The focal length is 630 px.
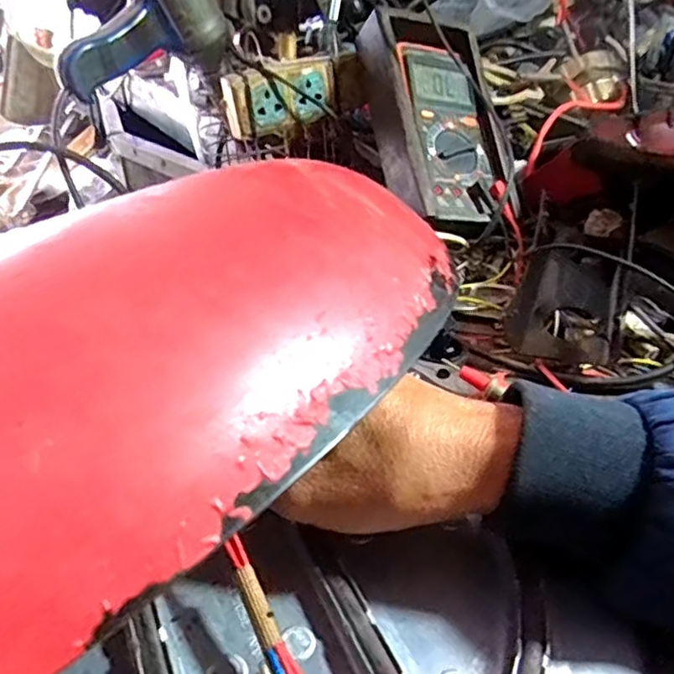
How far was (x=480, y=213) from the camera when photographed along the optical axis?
0.537 meters

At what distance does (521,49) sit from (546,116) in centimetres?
16.7

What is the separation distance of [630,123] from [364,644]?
1.978ft

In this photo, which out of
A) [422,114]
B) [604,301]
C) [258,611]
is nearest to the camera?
[258,611]

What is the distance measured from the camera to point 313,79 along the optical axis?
577mm

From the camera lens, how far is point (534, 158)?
0.643m

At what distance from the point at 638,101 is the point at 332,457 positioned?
651 mm

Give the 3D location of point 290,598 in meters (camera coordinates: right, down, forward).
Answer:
(-0.018, 0.101, 0.242)

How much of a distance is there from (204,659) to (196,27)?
19.76 inches

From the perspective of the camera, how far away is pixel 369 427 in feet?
0.745

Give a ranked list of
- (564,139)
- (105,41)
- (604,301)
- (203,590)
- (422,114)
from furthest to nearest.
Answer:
(564,139) > (422,114) > (105,41) > (604,301) > (203,590)

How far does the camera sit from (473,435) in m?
0.227

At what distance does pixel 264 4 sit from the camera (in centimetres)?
57.3

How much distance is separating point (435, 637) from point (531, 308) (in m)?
0.283

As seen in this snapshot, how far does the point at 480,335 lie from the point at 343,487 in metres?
0.256

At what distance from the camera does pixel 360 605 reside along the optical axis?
231 millimetres

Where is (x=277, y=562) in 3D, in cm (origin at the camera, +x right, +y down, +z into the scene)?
(-2.4, 9.3, 25.7)

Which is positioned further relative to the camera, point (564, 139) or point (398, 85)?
point (564, 139)

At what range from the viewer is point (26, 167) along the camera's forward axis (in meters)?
1.846

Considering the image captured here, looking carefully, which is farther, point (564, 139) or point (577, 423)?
point (564, 139)

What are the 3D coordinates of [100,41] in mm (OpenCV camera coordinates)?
(-190, -237, 501)

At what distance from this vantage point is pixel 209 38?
0.553 meters

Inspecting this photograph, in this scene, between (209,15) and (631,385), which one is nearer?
(631,385)
